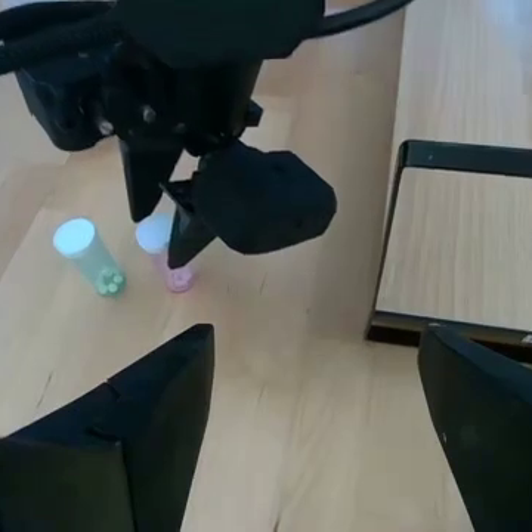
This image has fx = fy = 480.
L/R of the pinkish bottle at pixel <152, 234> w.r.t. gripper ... Left.
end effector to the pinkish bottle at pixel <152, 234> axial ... 19 cm.
